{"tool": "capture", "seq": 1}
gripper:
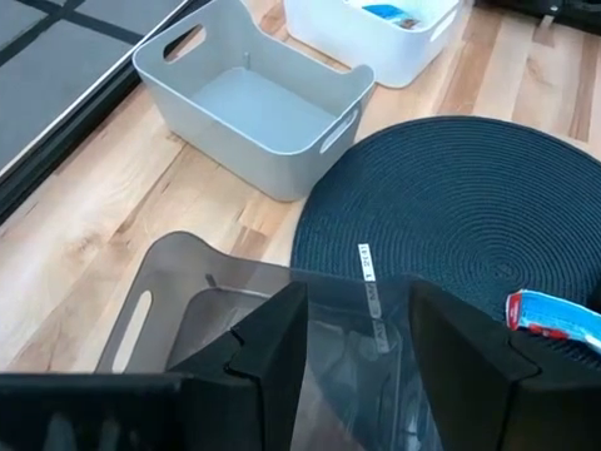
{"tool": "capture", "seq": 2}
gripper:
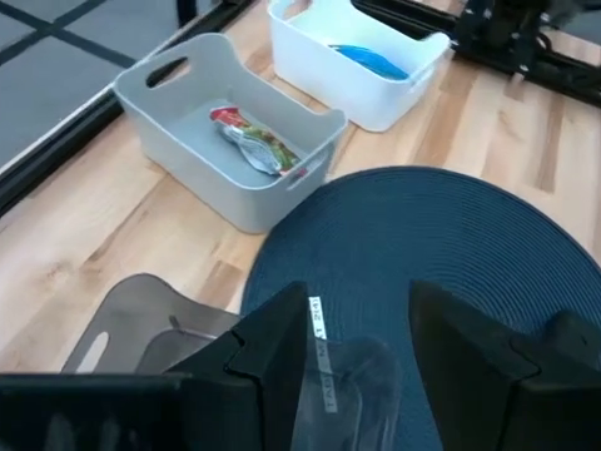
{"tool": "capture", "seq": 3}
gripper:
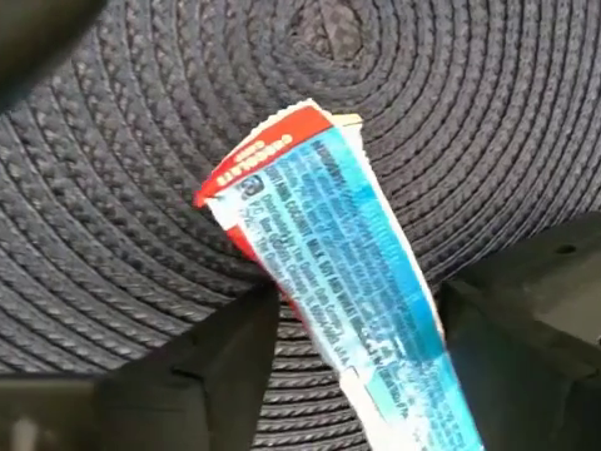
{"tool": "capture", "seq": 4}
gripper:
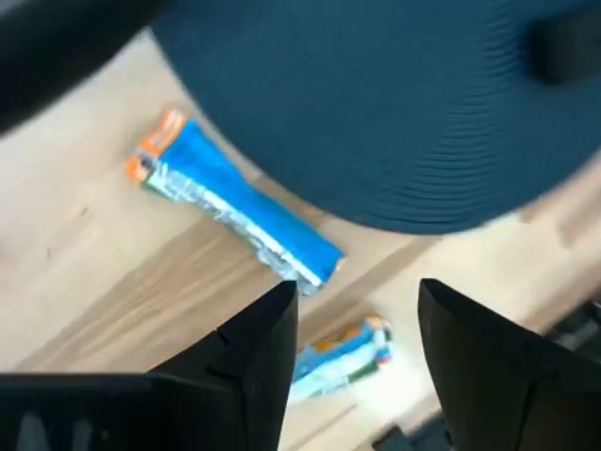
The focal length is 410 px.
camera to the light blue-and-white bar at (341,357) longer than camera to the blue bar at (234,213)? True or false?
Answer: true
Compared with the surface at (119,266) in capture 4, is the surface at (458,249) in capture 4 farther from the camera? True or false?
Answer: true
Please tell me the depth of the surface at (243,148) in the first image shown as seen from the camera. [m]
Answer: 0.348
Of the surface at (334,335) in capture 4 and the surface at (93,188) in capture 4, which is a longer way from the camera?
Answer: surface at (334,335) in capture 4
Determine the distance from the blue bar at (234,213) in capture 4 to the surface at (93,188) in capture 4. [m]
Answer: 0.074
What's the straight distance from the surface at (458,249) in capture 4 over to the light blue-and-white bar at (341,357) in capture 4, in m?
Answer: 0.112
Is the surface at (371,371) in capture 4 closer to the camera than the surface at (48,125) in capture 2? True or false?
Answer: true
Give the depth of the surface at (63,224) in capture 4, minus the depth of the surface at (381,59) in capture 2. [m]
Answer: -0.298
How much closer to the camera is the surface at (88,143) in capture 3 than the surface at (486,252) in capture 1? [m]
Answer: 0.271
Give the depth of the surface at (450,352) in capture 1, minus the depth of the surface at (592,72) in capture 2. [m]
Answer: -0.481
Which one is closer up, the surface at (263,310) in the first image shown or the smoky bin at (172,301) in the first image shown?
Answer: surface at (263,310) in the first image shown
